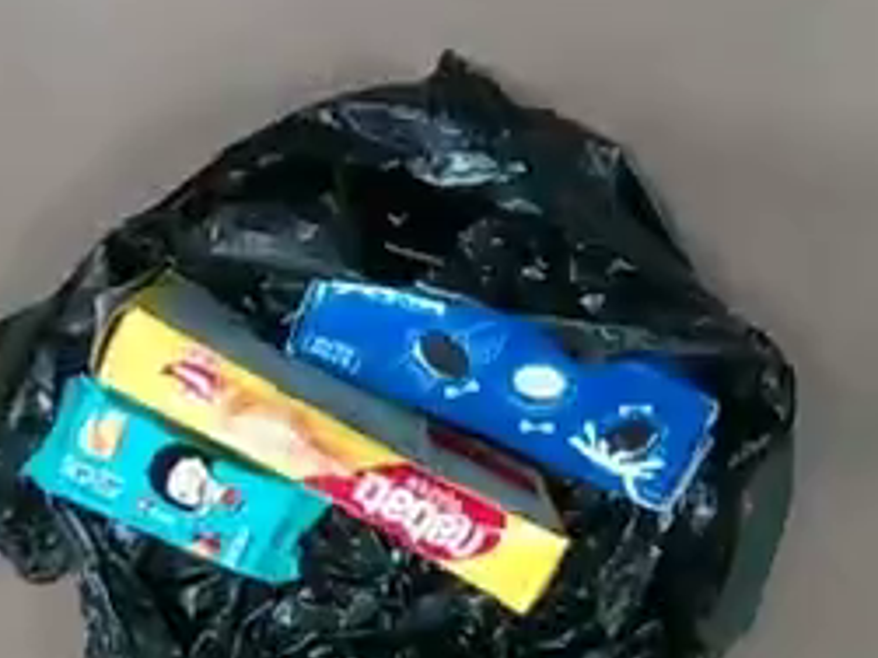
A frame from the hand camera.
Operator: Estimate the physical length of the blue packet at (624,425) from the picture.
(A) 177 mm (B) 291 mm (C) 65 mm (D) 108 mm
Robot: (A) 177 mm
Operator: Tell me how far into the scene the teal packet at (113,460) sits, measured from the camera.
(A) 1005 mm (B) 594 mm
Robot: (B) 594 mm
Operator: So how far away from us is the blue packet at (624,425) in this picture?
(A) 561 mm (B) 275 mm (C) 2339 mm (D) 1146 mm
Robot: (A) 561 mm
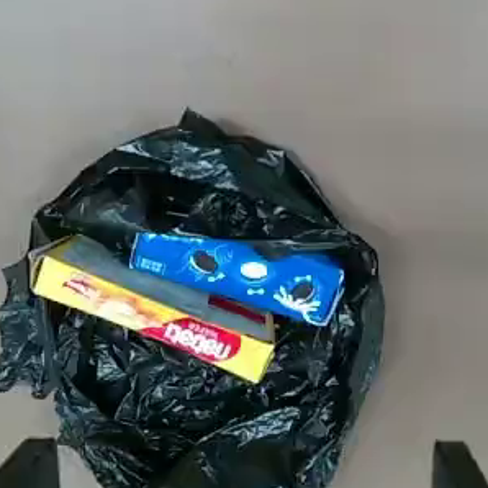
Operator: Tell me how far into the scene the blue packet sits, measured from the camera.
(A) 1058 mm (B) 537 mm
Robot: (B) 537 mm
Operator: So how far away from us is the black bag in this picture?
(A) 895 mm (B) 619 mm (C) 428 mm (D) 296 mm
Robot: (B) 619 mm
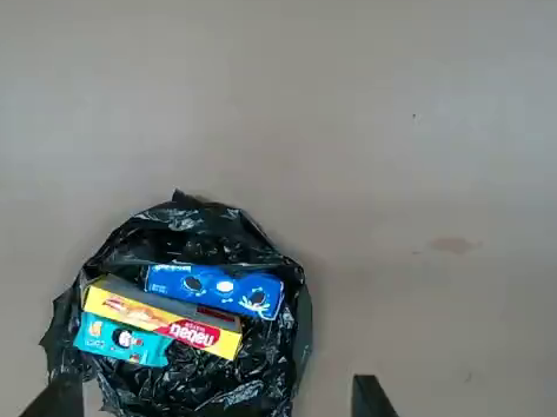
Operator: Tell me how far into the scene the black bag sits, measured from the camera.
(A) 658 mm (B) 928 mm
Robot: (A) 658 mm
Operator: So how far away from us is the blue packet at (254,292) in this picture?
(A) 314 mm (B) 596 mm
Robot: (B) 596 mm
